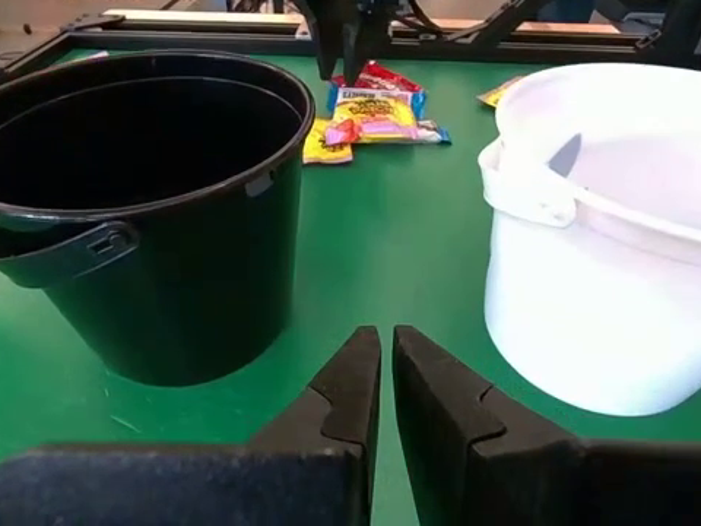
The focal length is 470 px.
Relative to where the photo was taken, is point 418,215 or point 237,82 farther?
point 418,215

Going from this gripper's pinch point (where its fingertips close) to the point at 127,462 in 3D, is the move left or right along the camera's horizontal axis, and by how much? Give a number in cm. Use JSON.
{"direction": "left", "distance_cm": 2.6}

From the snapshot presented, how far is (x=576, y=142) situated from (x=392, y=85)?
9.65 inches

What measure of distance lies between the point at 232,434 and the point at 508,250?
14.7 centimetres

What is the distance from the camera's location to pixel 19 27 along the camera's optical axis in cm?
300.3

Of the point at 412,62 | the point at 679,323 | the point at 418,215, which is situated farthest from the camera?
the point at 412,62

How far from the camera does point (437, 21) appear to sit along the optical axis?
602mm

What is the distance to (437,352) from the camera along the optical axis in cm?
8.9

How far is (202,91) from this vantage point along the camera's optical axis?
0.820ft

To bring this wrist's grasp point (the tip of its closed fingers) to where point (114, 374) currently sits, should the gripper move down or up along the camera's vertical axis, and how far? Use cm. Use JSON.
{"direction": "down", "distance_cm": 3.5}

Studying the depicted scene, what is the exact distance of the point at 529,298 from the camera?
20.4 cm

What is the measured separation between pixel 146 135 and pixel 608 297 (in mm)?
238

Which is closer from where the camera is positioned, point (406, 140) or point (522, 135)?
point (522, 135)

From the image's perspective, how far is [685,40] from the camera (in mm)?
510

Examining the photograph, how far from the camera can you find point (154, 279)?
0.541 ft

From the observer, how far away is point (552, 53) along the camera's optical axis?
0.541m

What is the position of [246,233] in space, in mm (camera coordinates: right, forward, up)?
(-39, 179, 11)

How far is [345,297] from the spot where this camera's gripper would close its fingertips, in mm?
166

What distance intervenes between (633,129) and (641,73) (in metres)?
0.028

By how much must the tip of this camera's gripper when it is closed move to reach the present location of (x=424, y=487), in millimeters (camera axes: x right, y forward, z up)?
(3, -30, -18)

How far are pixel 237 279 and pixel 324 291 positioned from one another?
92 mm

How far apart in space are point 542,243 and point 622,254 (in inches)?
1.13

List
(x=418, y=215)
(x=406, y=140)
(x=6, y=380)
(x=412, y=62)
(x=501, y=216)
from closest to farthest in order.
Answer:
(x=501, y=216) → (x=6, y=380) → (x=418, y=215) → (x=406, y=140) → (x=412, y=62)

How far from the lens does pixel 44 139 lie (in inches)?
9.04

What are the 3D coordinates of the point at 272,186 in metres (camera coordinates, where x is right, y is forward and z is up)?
(-0.029, 0.176, 0.028)

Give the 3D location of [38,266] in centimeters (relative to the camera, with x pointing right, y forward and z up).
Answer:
(-9.9, 14.8, -0.1)
